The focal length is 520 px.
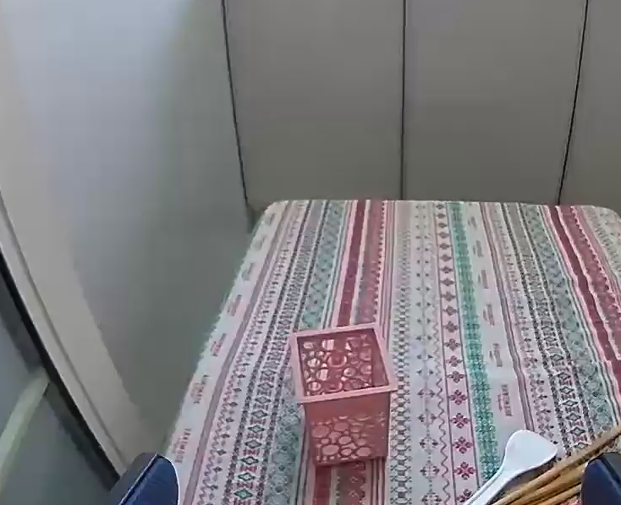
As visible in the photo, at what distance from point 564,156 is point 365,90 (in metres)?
0.51

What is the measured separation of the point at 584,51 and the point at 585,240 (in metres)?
0.57

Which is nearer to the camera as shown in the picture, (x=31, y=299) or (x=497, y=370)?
(x=31, y=299)

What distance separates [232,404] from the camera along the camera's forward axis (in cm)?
50.7

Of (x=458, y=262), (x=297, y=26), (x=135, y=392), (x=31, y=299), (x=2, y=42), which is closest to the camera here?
(x=2, y=42)

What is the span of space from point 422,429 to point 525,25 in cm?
93.6

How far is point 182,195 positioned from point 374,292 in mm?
480

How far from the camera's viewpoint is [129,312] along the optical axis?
771mm

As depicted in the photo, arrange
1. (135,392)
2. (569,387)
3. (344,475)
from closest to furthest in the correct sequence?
(344,475)
(569,387)
(135,392)

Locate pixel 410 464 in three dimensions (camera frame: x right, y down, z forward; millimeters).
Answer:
(87, 189, 430)

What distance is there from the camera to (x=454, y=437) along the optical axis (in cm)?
45.0

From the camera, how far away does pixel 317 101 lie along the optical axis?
118.9cm

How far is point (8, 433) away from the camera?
33.6 cm

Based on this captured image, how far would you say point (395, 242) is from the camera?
74.2 cm

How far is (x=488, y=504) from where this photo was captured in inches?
14.78

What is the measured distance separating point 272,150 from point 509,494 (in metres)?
1.04

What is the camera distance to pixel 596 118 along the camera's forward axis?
108.1cm

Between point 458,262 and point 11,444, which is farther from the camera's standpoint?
point 458,262

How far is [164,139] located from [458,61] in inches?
25.65

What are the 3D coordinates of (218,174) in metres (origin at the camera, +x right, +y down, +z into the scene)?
(-0.209, -0.177, 1.161)

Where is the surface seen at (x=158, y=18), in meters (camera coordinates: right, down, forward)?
(-0.268, -0.403, 0.803)

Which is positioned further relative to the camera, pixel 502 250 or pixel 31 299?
pixel 502 250

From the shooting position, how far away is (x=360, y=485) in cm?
41.8
